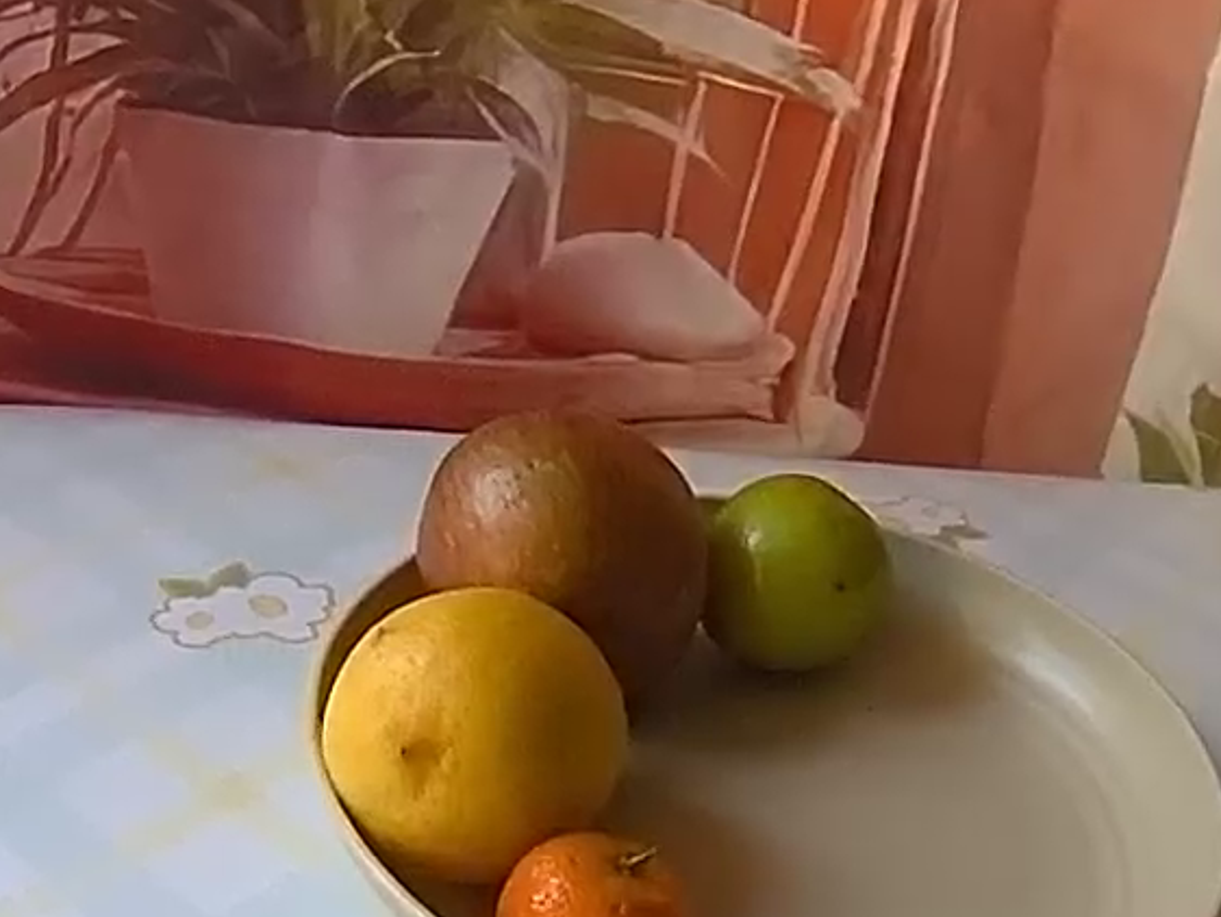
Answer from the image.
When the green fruit @ (791,600) and the lemon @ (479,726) are slid together sideways, which edge of the green fruit @ (791,600) makes contact, right or left?
Left
In a horizontally flipped copy of this photo, which side would the green fruit @ (791,600) be on compared with the small orange @ (587,905), left or right?
Left
